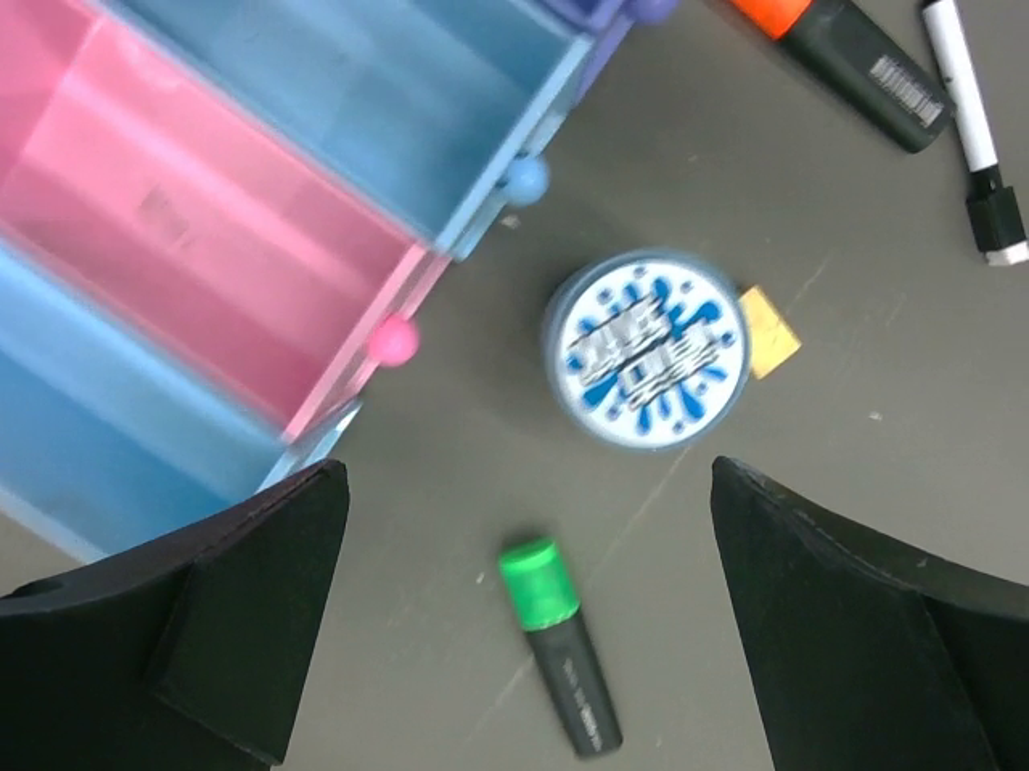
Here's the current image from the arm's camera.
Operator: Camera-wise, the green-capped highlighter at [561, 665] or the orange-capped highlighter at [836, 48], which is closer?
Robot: orange-capped highlighter
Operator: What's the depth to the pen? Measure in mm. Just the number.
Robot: 246
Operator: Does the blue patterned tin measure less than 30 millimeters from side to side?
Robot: no
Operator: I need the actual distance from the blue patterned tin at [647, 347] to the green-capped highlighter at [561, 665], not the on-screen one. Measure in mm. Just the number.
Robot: 155
